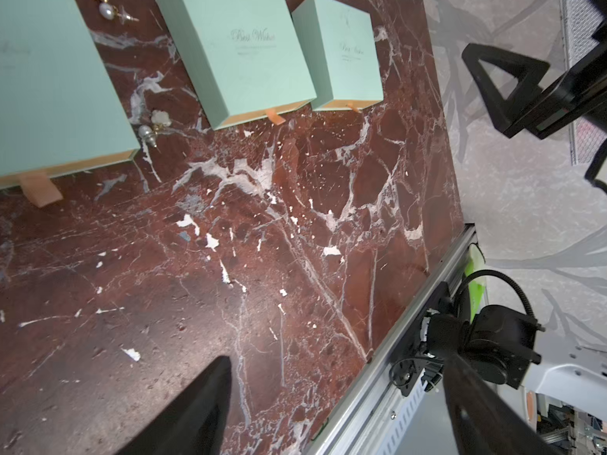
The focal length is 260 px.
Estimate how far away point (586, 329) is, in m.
0.574
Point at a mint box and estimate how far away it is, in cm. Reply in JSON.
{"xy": [231, 28], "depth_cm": 18.9}
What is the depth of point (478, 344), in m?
0.350
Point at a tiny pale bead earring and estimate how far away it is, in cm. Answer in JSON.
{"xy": [109, 12], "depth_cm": 16.5}
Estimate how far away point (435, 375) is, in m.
0.473
